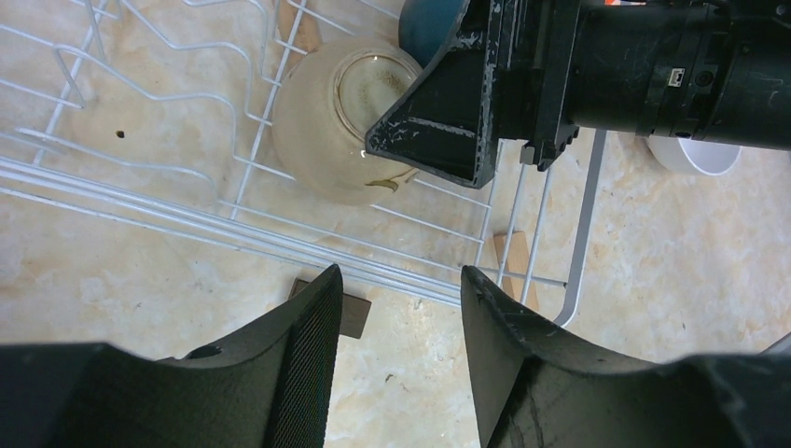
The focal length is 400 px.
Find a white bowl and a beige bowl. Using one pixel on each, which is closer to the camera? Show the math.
White bowl: pixel (685, 161), depth: about 40.3 cm
Beige bowl: pixel (355, 75), depth: about 23.5 cm
Compare the depths: 23.5 < 40.3
Closer: beige bowl
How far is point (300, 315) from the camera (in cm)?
9.5
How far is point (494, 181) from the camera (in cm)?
37.1
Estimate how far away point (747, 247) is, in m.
0.51
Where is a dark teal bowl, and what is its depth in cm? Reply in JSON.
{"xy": [416, 30], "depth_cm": 29.7}
